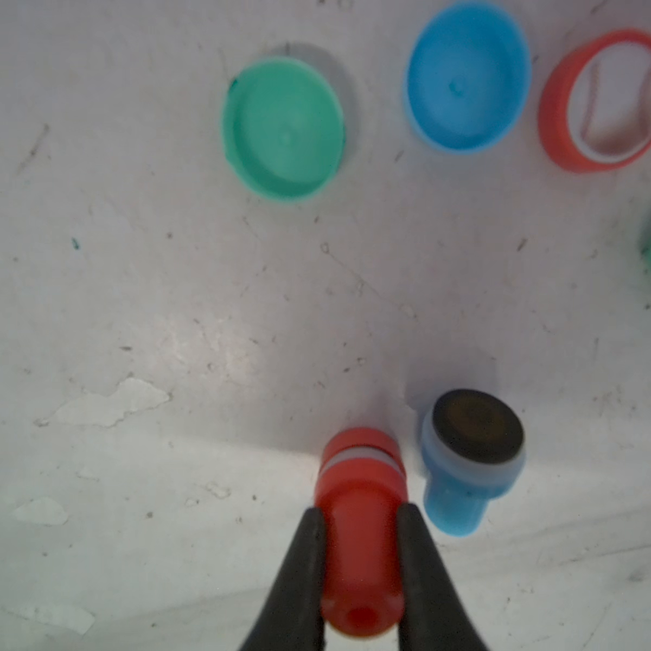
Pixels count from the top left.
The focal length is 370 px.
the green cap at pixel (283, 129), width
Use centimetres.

Edge to edge, the green cap at pixel (283, 129) spans 2.7 centimetres.

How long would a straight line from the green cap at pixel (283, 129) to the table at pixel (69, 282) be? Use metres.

A string stretched from the green cap at pixel (283, 129) to the table at pixel (69, 282) would measure 0.067 metres.

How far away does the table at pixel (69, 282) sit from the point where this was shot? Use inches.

The z-distance from the camera to the table at pixel (69, 282) is 3.7 inches.

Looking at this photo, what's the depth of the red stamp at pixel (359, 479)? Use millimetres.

The camera sees the red stamp at pixel (359, 479) at a depth of 90 millimetres.

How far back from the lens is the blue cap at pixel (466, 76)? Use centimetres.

The estimated depth of the blue cap at pixel (466, 76) from the camera is 8.1 centimetres.

